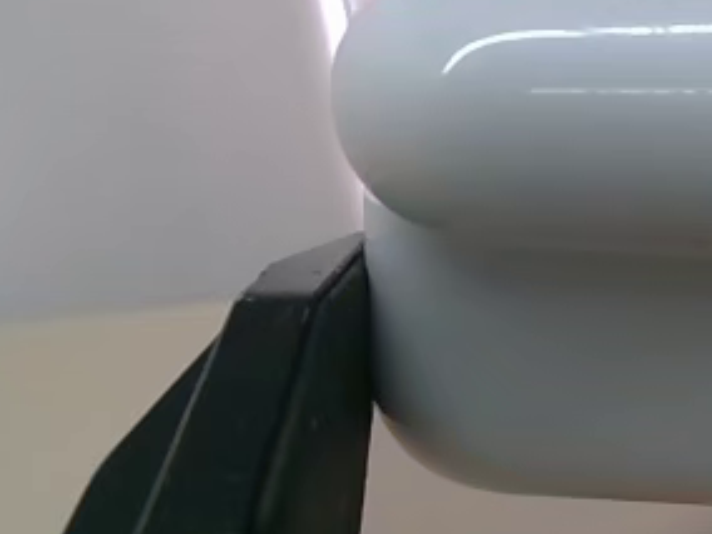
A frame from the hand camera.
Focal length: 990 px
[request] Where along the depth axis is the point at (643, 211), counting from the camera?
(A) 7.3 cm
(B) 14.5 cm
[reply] A
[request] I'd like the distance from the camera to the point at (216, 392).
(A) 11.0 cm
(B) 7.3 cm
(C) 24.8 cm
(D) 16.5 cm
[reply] B
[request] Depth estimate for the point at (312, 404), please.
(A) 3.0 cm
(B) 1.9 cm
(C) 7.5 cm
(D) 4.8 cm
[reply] C
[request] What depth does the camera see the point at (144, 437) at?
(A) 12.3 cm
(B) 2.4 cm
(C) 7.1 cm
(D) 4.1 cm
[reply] C
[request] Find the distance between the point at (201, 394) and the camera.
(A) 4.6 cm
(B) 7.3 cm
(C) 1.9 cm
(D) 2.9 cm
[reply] B
